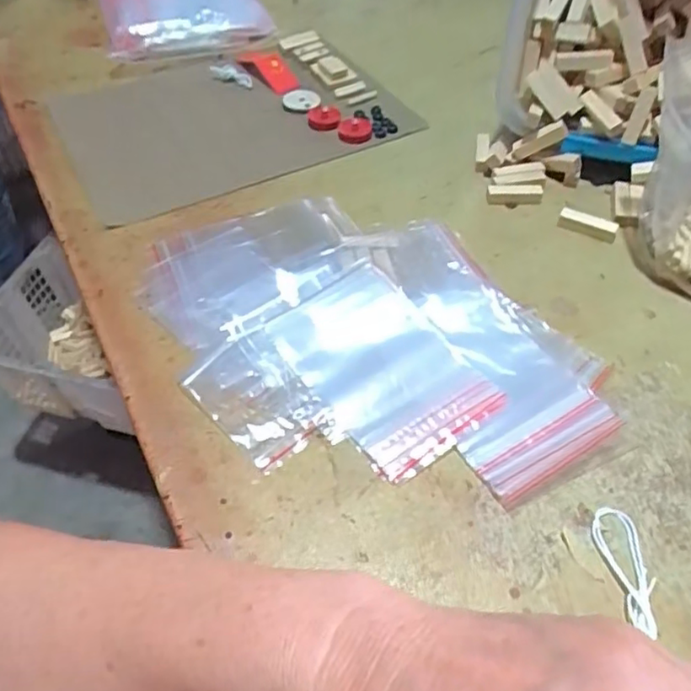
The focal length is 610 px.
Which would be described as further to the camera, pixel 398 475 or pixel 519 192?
pixel 519 192

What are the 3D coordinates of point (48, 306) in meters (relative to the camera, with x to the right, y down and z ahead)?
(-0.507, -0.067, 1.041)

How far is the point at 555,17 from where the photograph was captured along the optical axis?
1.505ft

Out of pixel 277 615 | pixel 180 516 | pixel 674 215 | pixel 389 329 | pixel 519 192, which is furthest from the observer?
pixel 519 192

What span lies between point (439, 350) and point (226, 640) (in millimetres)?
218

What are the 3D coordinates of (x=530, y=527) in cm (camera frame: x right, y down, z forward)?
(9.2, 9.0, 30.2)

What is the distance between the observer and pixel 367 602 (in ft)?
0.64

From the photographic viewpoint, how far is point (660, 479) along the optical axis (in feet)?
1.04

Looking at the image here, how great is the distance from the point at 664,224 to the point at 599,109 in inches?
4.15

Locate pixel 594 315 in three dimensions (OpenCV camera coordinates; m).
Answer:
(0.161, -0.019, 0.393)

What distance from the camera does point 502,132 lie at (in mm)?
513

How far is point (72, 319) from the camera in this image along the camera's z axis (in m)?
1.05

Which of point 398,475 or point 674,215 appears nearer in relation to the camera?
point 398,475

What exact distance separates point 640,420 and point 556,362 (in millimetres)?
55

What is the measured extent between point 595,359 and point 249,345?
210 millimetres

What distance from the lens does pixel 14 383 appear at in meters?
0.99

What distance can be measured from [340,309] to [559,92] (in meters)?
0.25

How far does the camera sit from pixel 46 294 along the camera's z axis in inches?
40.27

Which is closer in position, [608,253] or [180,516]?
[180,516]

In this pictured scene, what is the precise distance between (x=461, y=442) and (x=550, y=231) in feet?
0.65

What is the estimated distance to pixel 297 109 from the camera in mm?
602

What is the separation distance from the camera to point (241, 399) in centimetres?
35.3

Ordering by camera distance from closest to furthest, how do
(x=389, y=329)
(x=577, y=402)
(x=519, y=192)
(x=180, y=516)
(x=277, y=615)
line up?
(x=277, y=615)
(x=180, y=516)
(x=577, y=402)
(x=389, y=329)
(x=519, y=192)
